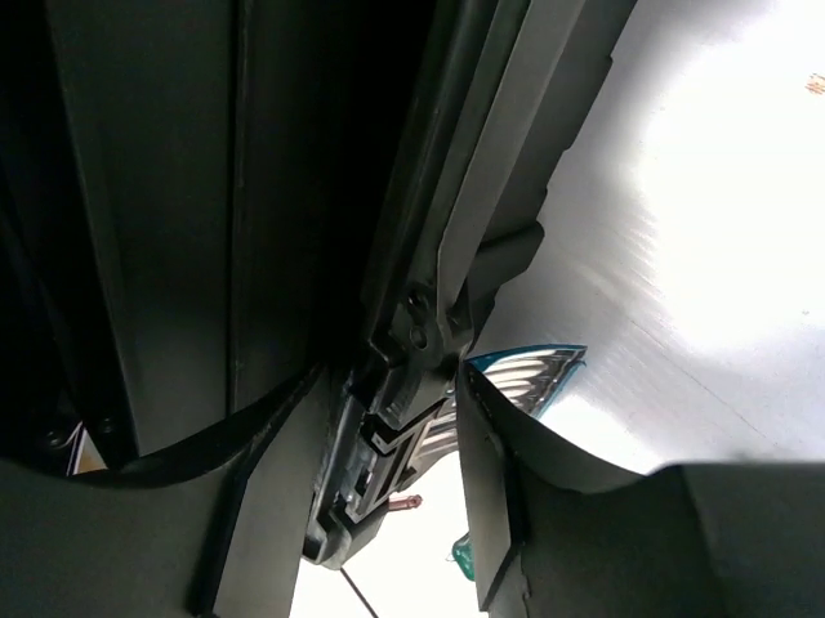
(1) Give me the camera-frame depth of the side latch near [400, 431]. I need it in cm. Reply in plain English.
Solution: The side latch near [400, 431] has a depth from the camera of 14.5 cm.
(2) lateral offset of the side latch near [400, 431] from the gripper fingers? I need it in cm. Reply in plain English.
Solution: With respect to the gripper tips, the lateral displacement of the side latch near [400, 431] is 0.3 cm right.
